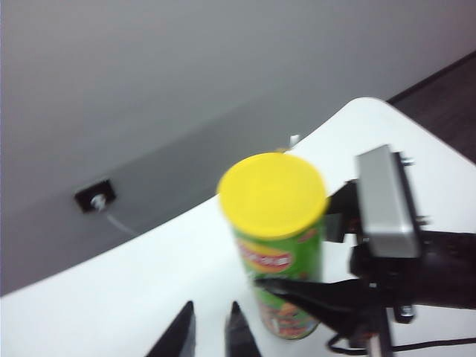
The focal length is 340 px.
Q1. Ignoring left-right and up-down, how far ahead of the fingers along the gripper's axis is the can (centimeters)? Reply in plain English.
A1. 12.0 cm from the fingertips.

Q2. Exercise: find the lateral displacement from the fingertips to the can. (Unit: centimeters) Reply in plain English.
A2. That's 2.6 cm to the right.

